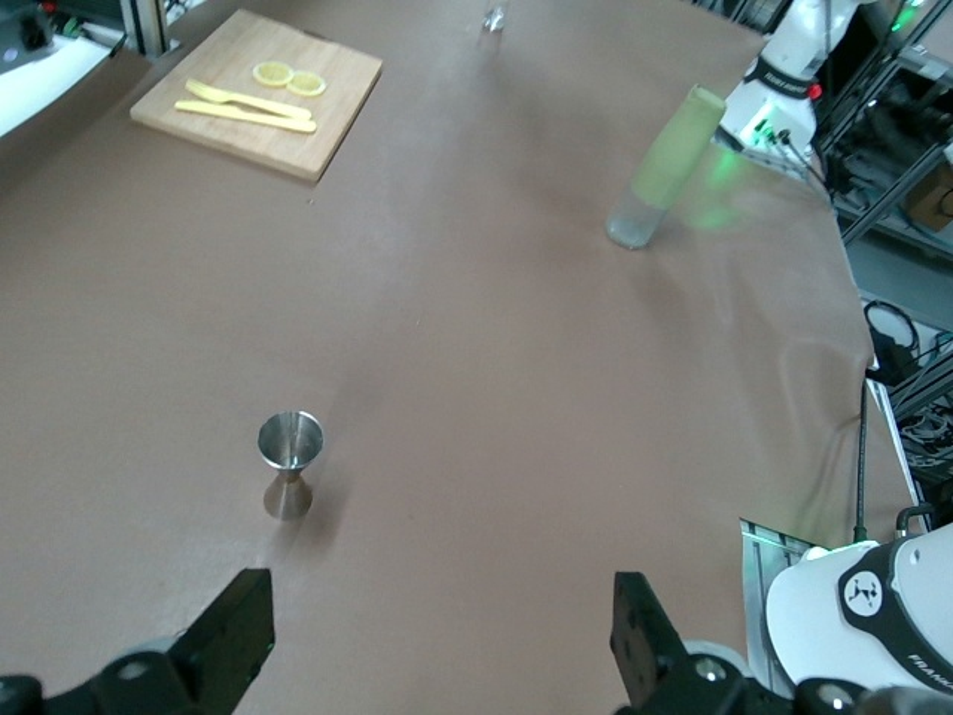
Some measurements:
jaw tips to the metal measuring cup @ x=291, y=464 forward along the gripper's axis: 26.6 centimeters
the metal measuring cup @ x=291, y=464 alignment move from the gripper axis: 13.4 centimeters to the left, 3.7 centimeters down
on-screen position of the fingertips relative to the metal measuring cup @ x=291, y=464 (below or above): below
